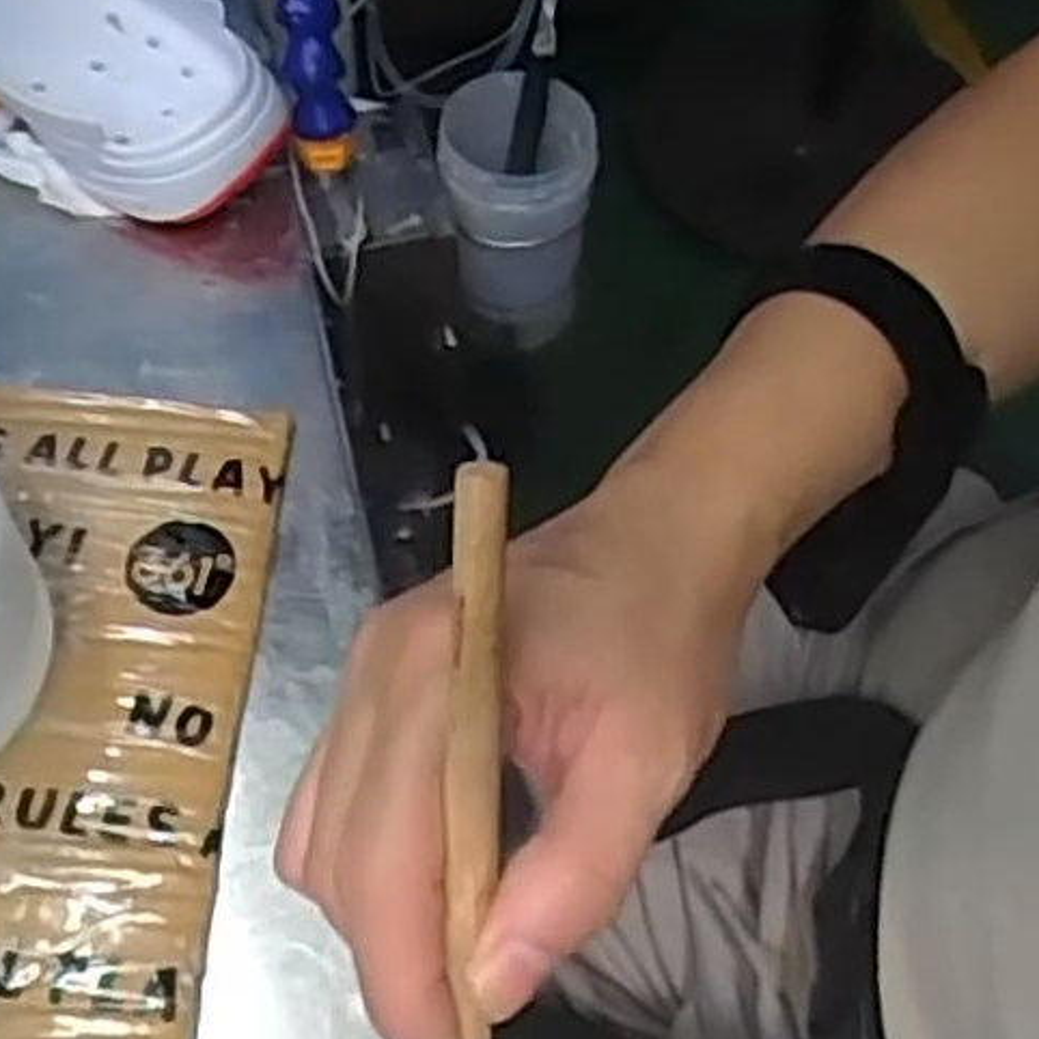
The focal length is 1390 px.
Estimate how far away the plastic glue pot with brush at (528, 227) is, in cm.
67.5
